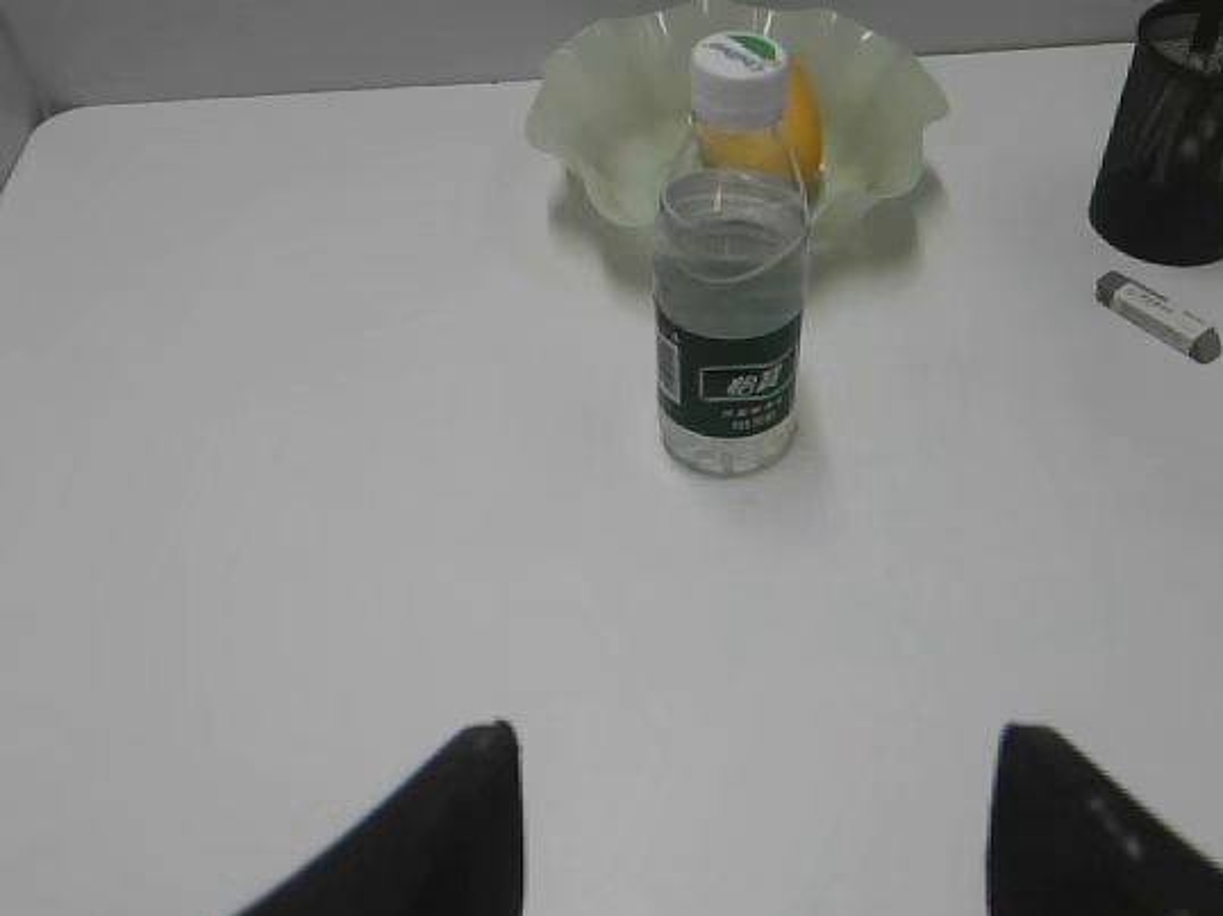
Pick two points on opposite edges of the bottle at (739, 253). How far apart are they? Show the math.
Physical size ≈ 5.4 cm
Opposite edges: (655, 253), (805, 253)
Apparent size = 805 - 655 = 150 px
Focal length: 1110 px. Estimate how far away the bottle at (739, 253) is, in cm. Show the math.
Depth = focal length * physical size / apparent size = 1110 * 5.4 / 150 = 40.0 cm
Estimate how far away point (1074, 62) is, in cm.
70.0
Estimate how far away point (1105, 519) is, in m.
0.455
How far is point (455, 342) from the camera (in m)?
0.522
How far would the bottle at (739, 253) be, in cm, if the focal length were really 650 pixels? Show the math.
Depth = focal length * physical size / apparent size = 650 * 5.4 / 150 = 23.4 cm
